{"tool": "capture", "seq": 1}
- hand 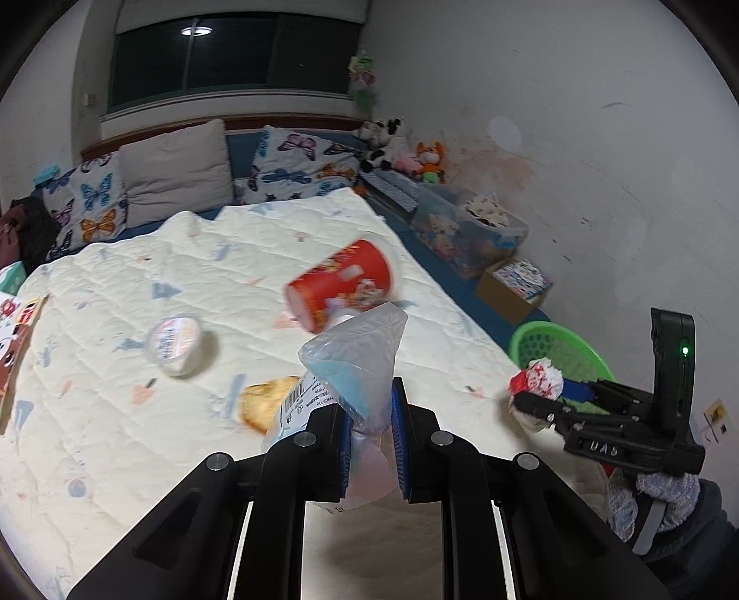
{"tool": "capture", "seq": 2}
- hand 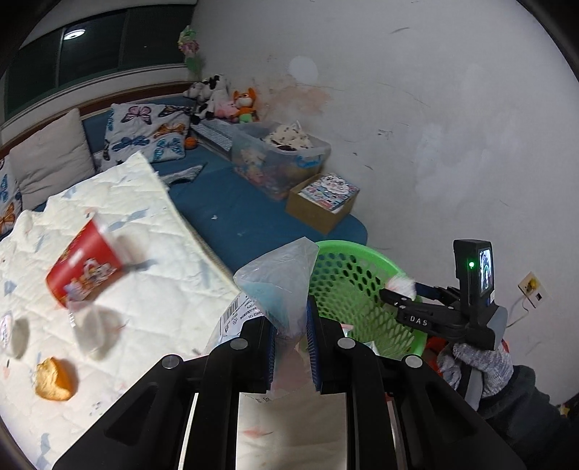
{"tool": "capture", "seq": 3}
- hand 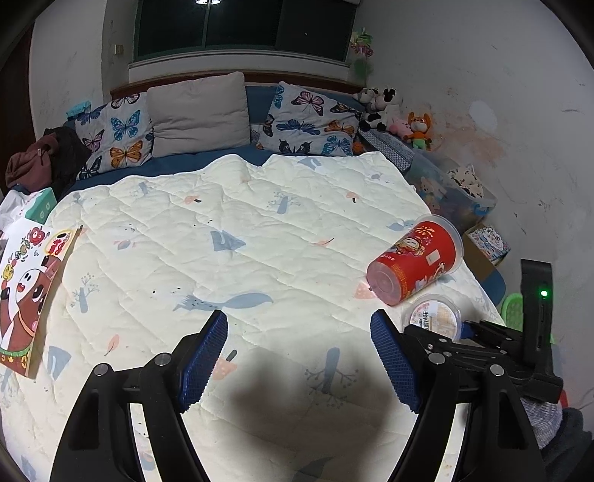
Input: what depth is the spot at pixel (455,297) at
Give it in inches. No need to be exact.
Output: 11 inches.
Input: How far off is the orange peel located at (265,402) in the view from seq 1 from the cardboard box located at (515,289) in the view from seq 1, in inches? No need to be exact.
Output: 38 inches.
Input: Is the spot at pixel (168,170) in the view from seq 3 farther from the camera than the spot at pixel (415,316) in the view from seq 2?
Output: Yep.
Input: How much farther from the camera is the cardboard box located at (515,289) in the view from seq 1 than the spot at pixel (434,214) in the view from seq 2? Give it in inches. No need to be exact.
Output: 8 inches.
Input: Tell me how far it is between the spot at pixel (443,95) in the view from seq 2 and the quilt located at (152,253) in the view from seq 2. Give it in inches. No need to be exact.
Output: 38 inches.
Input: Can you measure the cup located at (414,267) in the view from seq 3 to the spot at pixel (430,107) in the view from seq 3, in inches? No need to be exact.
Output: 56 inches.
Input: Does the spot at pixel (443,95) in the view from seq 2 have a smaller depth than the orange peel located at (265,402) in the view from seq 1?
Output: Nope.
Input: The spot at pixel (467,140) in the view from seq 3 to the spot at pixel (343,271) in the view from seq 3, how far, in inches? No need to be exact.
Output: 48 inches.
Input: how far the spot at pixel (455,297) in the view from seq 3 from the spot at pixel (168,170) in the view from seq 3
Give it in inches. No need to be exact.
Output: 50 inches.
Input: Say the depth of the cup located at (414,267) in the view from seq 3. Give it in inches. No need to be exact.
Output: 9 inches.
